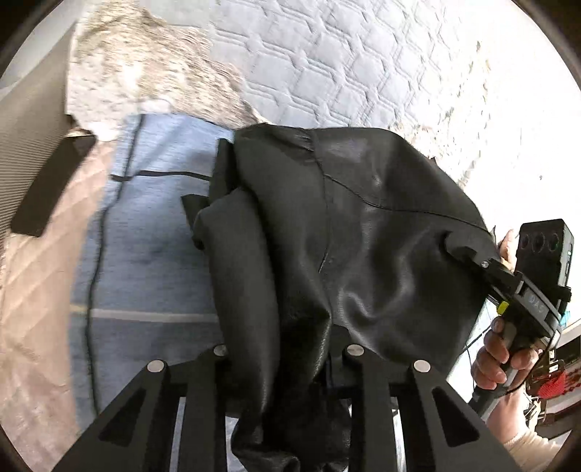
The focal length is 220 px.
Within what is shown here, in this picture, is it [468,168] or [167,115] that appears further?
[468,168]

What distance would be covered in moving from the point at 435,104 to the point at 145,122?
50.0cm

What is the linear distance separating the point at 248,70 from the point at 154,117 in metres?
0.14

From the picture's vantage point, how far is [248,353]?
2.81 inches

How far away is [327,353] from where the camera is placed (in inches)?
3.06

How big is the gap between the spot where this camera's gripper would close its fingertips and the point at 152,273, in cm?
11.4

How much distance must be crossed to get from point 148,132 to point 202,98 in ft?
0.29

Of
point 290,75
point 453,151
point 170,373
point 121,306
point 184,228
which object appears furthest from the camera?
point 453,151

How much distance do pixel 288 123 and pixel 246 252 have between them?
0.29m

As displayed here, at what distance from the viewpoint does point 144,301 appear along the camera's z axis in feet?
0.48

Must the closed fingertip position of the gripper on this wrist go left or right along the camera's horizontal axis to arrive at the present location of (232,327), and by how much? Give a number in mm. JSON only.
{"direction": "left", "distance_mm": 19}

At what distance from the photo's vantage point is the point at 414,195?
0.16 metres

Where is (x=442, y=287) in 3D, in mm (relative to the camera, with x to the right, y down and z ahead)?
(123, 31, 143)

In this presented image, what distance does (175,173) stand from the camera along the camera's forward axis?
0.20m

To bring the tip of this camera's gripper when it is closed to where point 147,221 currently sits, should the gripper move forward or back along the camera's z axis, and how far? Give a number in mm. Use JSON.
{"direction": "forward", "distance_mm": 41}

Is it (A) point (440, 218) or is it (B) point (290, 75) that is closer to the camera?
(A) point (440, 218)

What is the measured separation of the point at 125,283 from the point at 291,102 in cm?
30.4

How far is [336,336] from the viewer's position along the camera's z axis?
0.09 meters

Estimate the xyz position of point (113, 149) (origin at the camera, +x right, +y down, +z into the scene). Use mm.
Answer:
(-216, -122, 195)

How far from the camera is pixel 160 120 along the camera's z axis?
0.21 m

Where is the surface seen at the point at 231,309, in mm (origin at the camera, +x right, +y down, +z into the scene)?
(-20, 22, 76)

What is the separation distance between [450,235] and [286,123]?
0.881 feet

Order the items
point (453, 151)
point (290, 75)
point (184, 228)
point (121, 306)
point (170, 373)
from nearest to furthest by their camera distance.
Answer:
point (170, 373) → point (121, 306) → point (184, 228) → point (290, 75) → point (453, 151)

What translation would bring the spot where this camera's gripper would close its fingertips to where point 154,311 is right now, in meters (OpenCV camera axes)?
(-0.103, 0.015, 0.015)

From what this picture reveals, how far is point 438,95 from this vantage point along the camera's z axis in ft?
0.93

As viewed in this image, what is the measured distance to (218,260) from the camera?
0.266 feet

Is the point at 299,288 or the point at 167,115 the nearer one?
the point at 299,288
